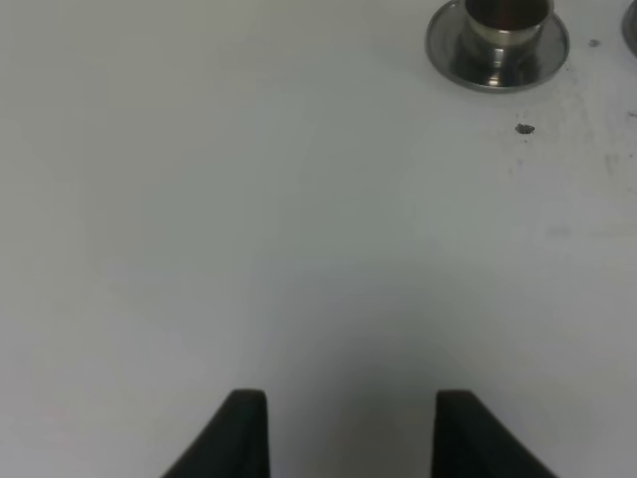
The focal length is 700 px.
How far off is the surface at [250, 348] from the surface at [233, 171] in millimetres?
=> 131 mm
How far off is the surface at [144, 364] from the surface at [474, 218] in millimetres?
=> 213 mm
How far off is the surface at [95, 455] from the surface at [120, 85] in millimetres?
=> 272 mm
